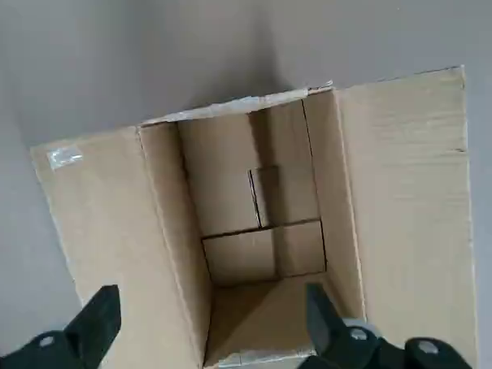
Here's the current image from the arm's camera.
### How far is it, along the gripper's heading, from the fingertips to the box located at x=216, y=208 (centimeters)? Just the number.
42.8

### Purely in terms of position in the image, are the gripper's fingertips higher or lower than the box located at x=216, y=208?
Lower.

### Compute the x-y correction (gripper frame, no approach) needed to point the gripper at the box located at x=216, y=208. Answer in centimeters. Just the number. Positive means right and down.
[-2.3, 5.7]

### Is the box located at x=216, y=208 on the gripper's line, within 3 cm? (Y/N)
N.

